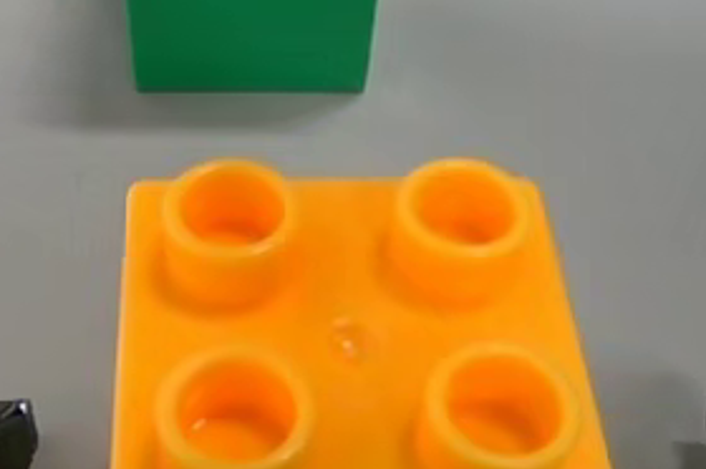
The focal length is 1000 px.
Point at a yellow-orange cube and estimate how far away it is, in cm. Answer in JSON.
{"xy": [356, 445], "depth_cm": 6.8}
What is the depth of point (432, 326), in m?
0.074
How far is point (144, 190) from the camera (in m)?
0.080
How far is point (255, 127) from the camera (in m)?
0.135
